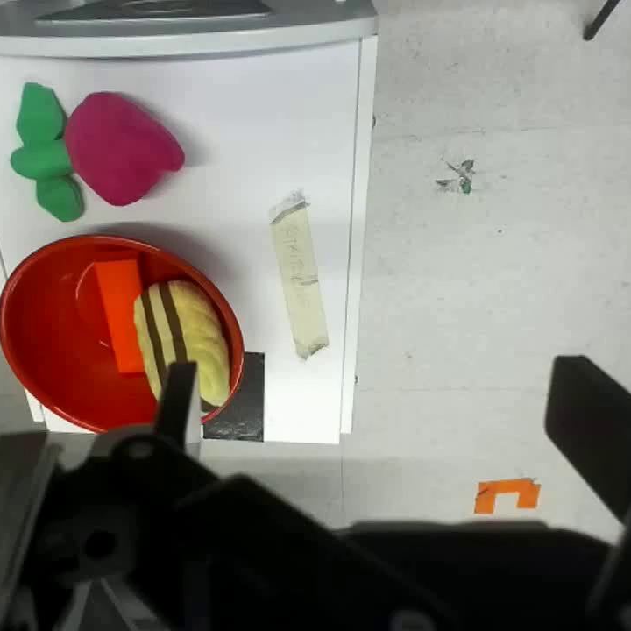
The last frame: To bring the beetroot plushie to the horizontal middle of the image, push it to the right.
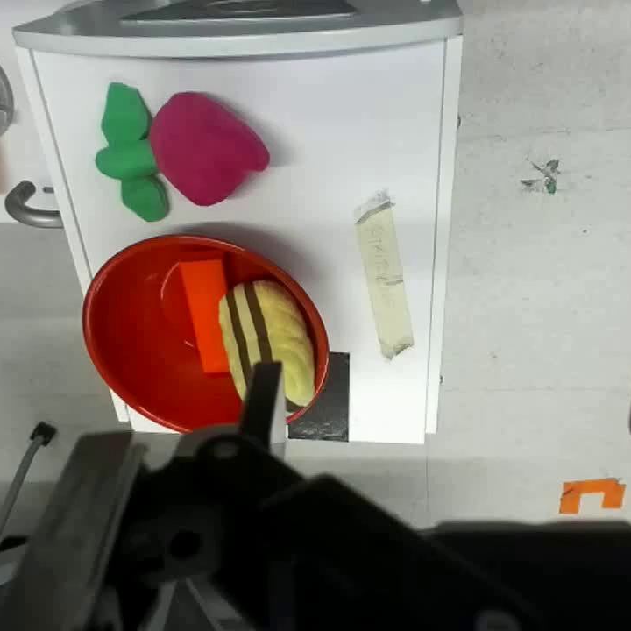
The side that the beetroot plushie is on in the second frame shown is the left.
